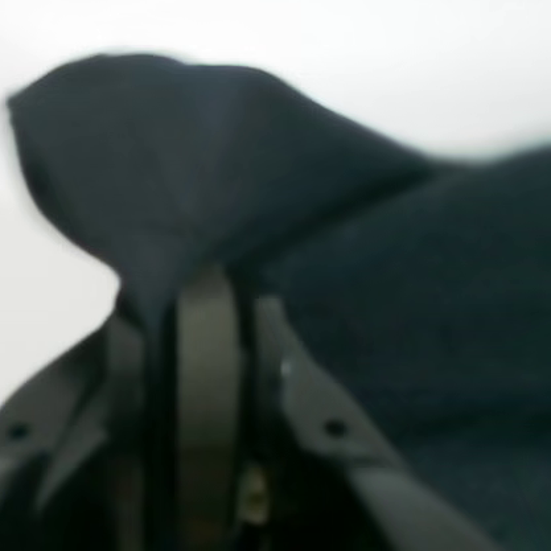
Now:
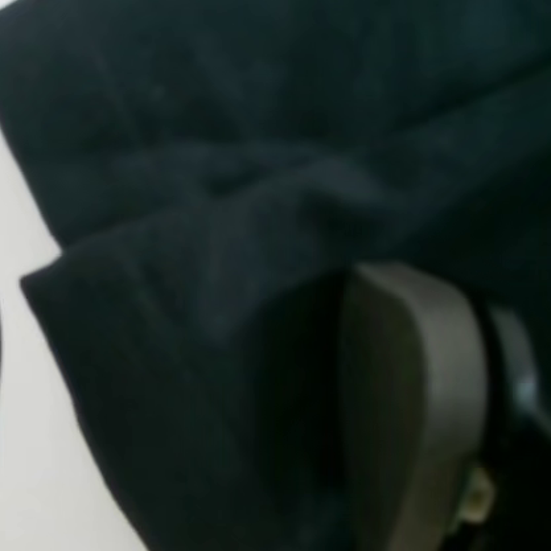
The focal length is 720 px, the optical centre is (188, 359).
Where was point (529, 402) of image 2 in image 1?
on the gripper
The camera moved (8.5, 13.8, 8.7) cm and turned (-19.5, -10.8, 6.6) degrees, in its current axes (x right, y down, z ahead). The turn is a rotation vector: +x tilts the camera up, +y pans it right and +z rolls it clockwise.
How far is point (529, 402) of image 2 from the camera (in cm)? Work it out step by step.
Match in image 1: it moves with the camera, so can't triangulate
Depth ≈ 7.8 cm
